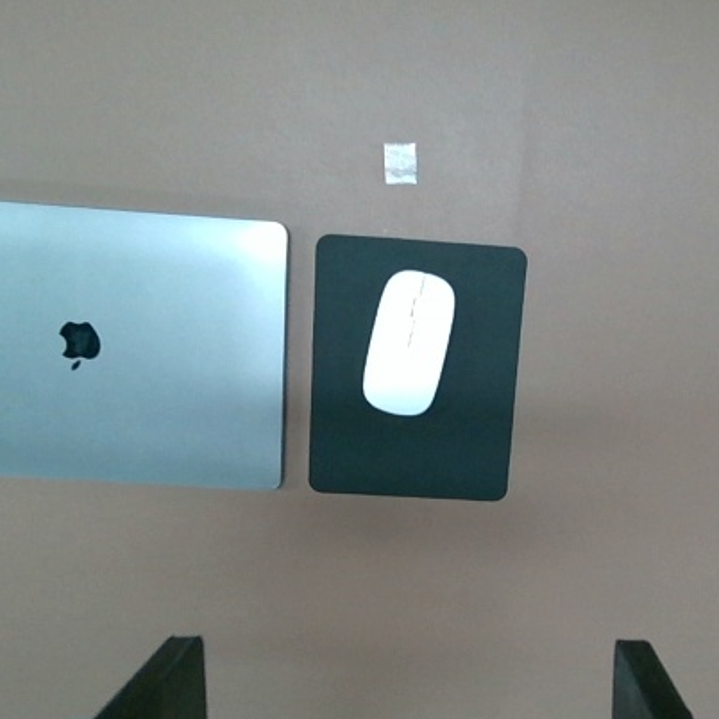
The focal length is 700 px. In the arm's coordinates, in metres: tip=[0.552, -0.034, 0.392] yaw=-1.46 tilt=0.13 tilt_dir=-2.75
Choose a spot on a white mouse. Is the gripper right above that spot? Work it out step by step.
White mouse: pixel (410, 344)
Spot straight below the gripper: (422, 370)
Gap right in the image ~ -0.009 m
Gap up in the image ~ 0.020 m
Image right, in the arm's axes = (cos(yaw), sin(yaw)) = (cos(-1.46), sin(-1.46)) = (0.111, -0.994)
Image up, in the arm's axes = (-sin(yaw), cos(yaw)) = (0.994, 0.111)
Move = gap right * image right + gap up * image up = -0.009 * (0.111, -0.994) + 0.020 * (0.994, 0.111) = (0.019, 0.011) m
Goal = tip + move = (0.552, -0.034) + (0.019, 0.011) = (0.571, -0.023) m
Distance to move = sqrt(0.019**2 + 0.011**2) = 0.022 m
Lined up (within 0.02 m)? 0.022 >= 0.02, so no
